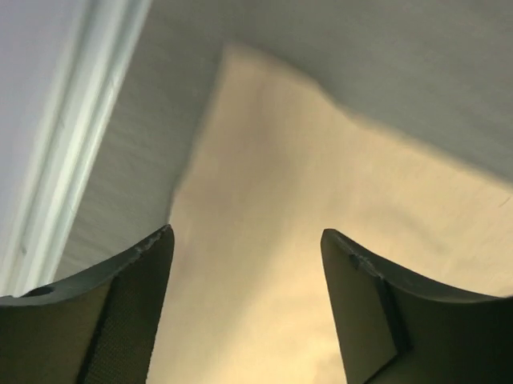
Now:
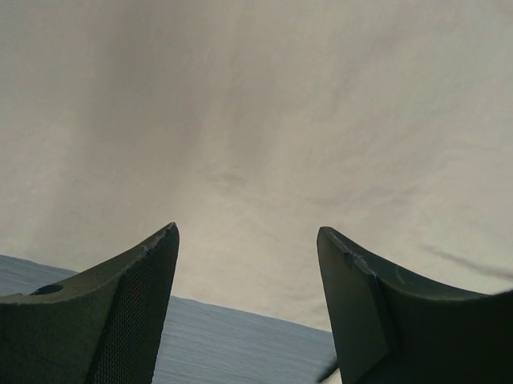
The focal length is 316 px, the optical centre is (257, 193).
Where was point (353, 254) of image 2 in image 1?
on the gripper
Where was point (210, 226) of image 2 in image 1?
out of view
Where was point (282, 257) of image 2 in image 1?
out of view
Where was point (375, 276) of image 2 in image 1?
on the gripper
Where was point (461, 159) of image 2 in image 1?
out of view
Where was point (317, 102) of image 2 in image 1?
out of view
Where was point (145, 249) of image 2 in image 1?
on the gripper
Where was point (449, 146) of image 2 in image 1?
out of view
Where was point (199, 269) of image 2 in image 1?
out of view
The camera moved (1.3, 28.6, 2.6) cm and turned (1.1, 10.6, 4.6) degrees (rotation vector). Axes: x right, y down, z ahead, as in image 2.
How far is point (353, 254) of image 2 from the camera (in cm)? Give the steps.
In image 1: it moves with the camera, so can't triangulate
Depth: about 10.5 cm
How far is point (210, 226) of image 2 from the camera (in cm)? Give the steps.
In image 1: out of view, so can't triangulate
Depth: about 27.9 cm
